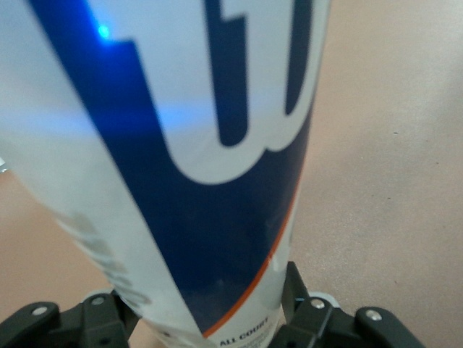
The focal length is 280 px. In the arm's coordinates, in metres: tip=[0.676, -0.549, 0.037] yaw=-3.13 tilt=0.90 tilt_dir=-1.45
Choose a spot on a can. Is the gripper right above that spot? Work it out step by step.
Can: pixel (195, 159)
Going straight down, the gripper lands at: (226, 306)
Offset right in the image ≈ 0.022 m, after correcting for the viewing angle (in raw pixels, the point is left of the landing spot)
Offset up in the image ≈ -0.035 m, after correcting for the viewing angle (in raw pixels, the point is above the landing spot)
Image right, in the arm's axes = (cos(yaw), sin(yaw)) = (cos(-3.13), sin(-3.13)) = (-1.000, -0.012)
Image up, in the arm's axes = (-sin(yaw), cos(yaw)) = (0.012, -1.000)
Move = offset right × image right + offset up × image up = 0.022 × (-1.000, -0.012) + (-0.035) × (0.012, -1.000) = (-0.022, 0.035) m
New position = tip + move = (0.676, -0.549) + (-0.022, 0.035) = (0.654, -0.514) m
Distance to move = √((-0.022)² + 0.035²) = 0.041 m
Lined up (within 0.02 m)? 0.041 ≥ 0.02, so no
